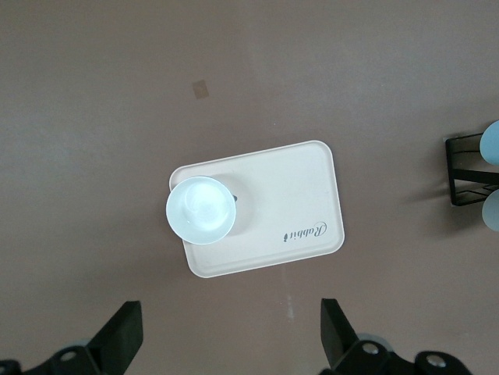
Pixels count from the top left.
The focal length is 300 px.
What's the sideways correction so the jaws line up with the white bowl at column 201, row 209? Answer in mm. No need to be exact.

Left 83 mm

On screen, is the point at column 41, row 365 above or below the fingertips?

Below

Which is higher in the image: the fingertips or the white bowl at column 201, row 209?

The white bowl at column 201, row 209

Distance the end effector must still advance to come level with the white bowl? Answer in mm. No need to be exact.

394 mm

